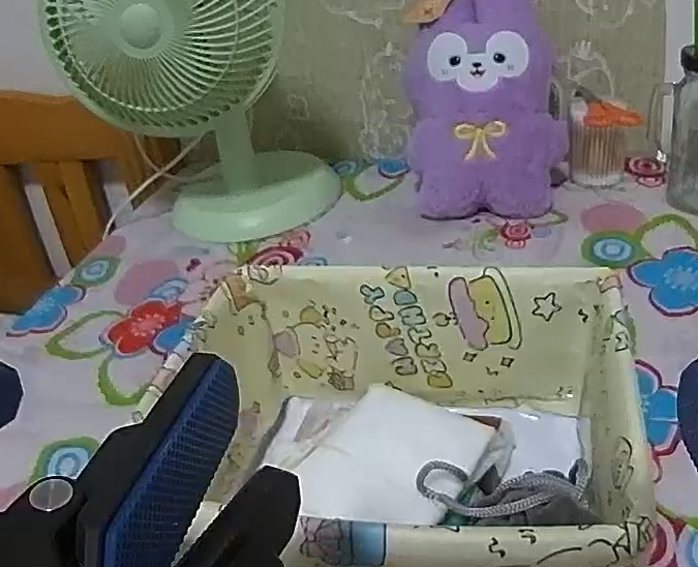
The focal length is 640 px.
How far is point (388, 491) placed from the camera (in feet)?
0.808

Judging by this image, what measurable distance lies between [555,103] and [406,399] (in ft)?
1.185

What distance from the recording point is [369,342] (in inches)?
13.07

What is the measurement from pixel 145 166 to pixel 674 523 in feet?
2.185

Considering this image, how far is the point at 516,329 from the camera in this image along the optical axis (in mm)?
305

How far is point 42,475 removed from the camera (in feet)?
1.161

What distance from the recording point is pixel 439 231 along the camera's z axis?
1.768ft

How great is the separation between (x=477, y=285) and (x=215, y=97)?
11.43 inches

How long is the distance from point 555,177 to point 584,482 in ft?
1.195

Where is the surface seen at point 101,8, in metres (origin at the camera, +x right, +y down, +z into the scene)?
(-0.199, -0.201, 0.434)

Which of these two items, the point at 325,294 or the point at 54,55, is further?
the point at 54,55

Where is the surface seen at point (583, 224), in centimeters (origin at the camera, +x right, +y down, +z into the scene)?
(19.6, -4.8, 50.7)

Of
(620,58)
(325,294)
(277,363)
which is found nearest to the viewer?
(325,294)

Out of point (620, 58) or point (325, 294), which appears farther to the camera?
point (620, 58)

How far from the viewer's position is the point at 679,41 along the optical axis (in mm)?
537

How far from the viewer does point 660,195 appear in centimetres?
52.8

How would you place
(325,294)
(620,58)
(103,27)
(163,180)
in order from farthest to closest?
(163,180) → (620,58) → (103,27) → (325,294)

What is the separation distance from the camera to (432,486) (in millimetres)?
246

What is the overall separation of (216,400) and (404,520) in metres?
0.150

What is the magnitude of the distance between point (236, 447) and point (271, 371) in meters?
0.050

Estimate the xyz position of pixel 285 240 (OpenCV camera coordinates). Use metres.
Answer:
(-0.056, -0.037, 0.564)

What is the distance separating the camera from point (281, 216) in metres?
0.582

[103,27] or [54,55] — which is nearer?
[103,27]
